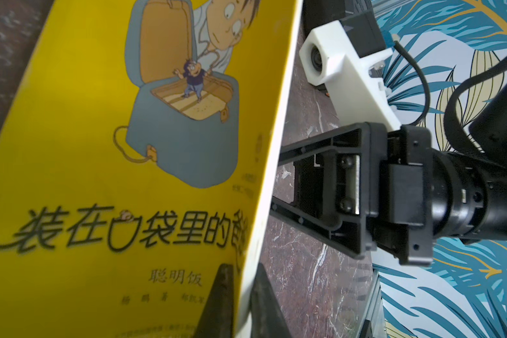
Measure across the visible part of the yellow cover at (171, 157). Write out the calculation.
Physical span ≈ 11.2 cm
Opposite edges: (3, 128), (274, 176)
Span in pixels = √((274 − 3)² + (176 − 128)²) = 275 px
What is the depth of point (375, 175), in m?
0.129
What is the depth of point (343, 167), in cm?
13.6
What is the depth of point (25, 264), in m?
0.090
